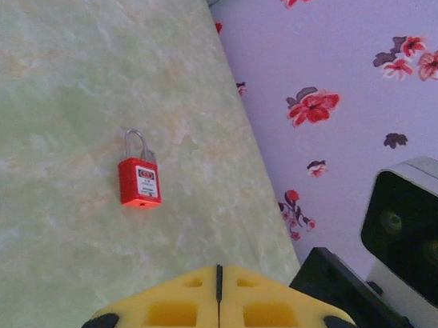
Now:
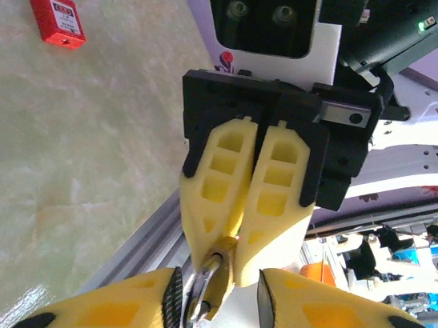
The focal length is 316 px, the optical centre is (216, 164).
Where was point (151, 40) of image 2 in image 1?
[221, 187]
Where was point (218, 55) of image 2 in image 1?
[283, 193]
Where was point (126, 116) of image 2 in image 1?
hidden
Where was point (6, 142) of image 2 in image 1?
[61, 327]
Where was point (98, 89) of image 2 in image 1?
[165, 248]
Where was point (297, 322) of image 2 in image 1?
on the gripper
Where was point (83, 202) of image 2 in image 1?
out of view
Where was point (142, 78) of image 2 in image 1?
[208, 229]
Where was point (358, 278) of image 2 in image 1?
out of view
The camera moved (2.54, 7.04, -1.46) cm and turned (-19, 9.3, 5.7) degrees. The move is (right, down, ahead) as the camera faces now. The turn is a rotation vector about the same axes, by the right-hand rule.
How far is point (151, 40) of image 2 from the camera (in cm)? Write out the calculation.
In image 1: (221, 187)
Lens distortion: small
With the camera's turn undone = (221, 187) rotated by (19, -9.3, -5.7) degrees = (165, 82)
Disparity in y = 82 - 40 = 42 px
Pixels from centre = 82 - 164 = -82 px
Depth = (focal length * move down - pixels from centre * move ahead) / disparity = (316 * 7.04 - (-82) * (-1.46)) / 42 = (2224.64 - 119.72) / 42 = 2104.92 / 42 = 50.1 cm
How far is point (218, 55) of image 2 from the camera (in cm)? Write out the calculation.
In image 1: (283, 193)
Lens distortion: small
With the camera's turn undone = (283, 193) rotated by (19, -9.3, -5.7) degrees = (229, 83)
Disparity in y = 83 - 55 = 28 px
Pixels from centre = 83 - 164 = -81 px
Depth = (focal length * move down - pixels from centre * move ahead) / disparity = (316 * 7.04 - (-81) * (-1.46)) / 28 = (2224.64 - 118.26) / 28 = 2106.38 / 28 = 75.2 cm
